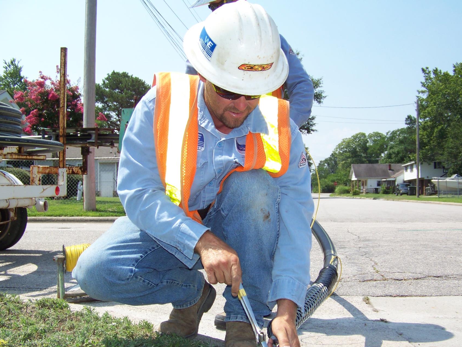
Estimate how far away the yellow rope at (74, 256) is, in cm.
286.3
